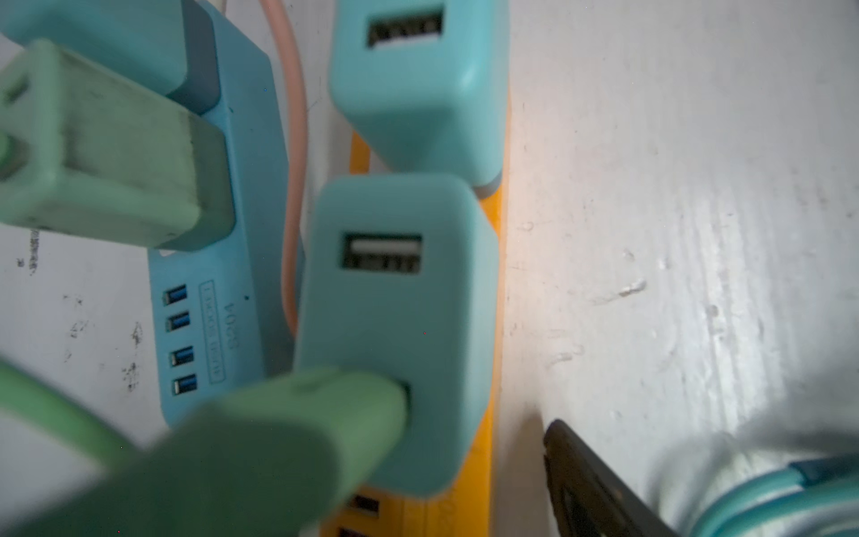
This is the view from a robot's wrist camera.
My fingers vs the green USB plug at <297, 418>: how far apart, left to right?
0.014 m left.

